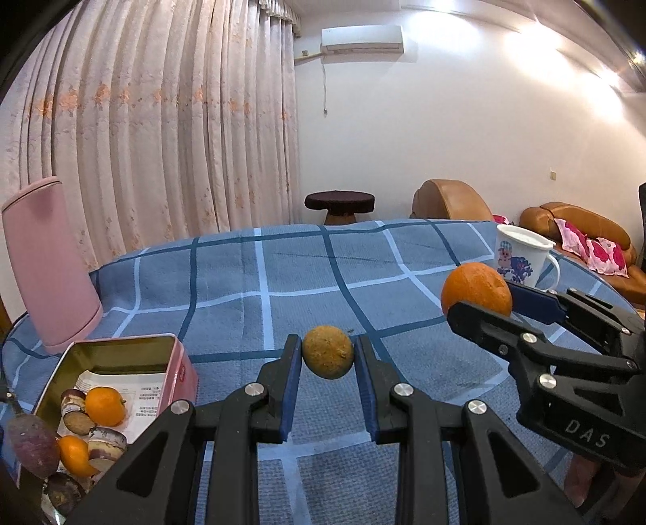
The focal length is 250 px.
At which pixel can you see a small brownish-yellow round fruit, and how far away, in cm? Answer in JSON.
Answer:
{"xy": [328, 352], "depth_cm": 11.0}

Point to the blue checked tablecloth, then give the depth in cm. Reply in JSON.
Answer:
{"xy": [283, 275], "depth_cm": 34.4}

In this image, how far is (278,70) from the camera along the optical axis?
5.297 ft

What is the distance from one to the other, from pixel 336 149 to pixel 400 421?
8.548 ft

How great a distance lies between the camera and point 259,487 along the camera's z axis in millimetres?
112

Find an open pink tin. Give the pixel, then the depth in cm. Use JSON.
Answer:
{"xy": [121, 364], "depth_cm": 17.6}

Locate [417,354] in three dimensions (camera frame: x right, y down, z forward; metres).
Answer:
(0.088, 0.073, 0.220)

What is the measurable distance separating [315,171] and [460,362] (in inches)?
99.27

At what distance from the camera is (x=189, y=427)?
0.187ft

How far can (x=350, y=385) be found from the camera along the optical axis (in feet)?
0.632

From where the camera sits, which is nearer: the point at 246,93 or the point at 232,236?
the point at 232,236

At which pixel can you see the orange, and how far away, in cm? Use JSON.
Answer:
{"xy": [477, 288], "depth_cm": 11.4}

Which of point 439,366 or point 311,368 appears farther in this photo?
point 439,366

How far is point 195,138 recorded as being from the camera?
1.035 metres

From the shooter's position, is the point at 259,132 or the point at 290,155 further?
the point at 290,155

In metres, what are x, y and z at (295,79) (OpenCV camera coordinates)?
(-0.310, -2.067, 1.963)

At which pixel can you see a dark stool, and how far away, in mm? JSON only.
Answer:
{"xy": [339, 204], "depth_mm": 1973}

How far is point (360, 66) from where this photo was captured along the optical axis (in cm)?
179.0

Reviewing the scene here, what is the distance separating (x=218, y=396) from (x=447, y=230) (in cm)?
44.1

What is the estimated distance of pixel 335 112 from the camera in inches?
82.84

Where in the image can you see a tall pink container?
(49,263)

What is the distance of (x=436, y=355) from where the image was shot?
0.710 ft

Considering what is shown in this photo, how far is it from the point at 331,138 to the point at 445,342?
2503mm
